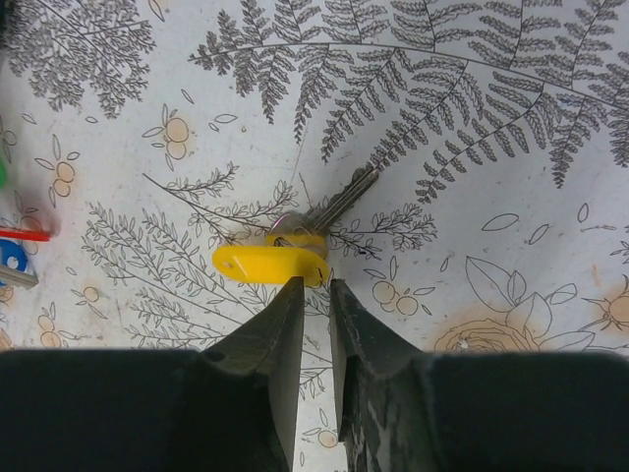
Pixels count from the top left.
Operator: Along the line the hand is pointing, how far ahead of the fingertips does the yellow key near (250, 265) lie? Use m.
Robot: 0.007
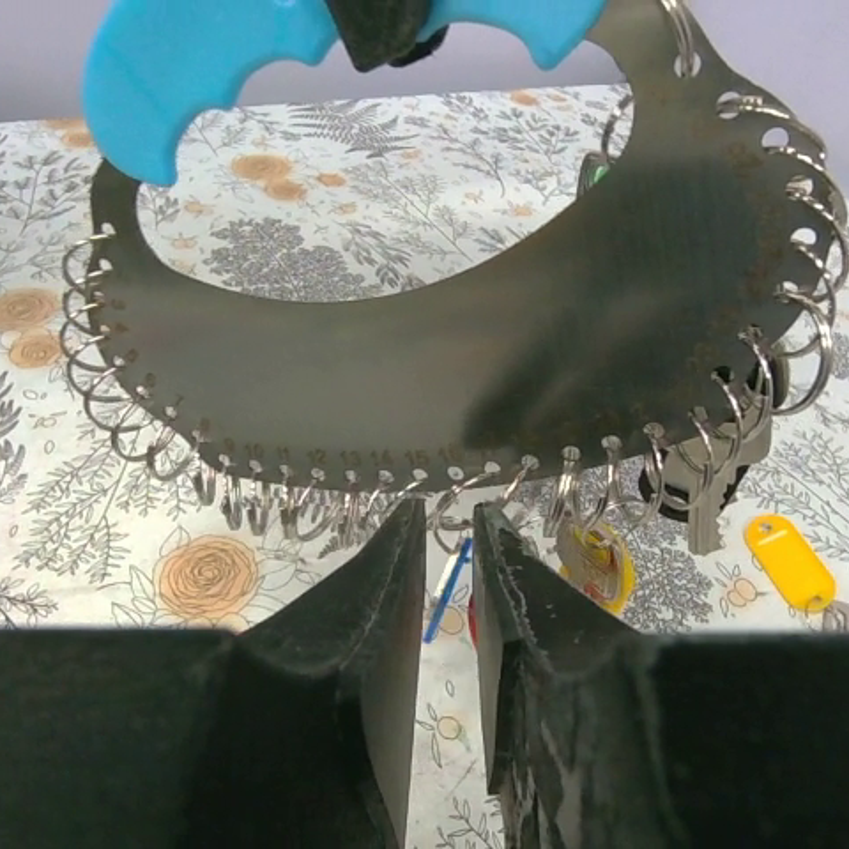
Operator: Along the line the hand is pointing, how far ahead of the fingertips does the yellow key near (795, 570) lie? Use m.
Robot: 0.066
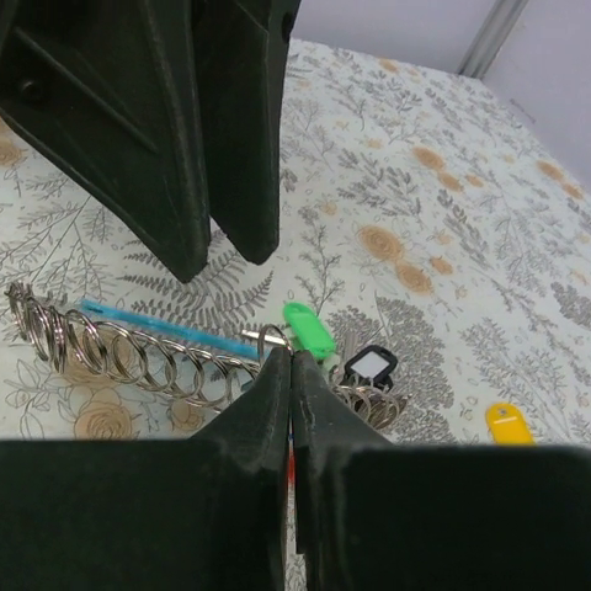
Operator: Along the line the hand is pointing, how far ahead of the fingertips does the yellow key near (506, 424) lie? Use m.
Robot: 0.053
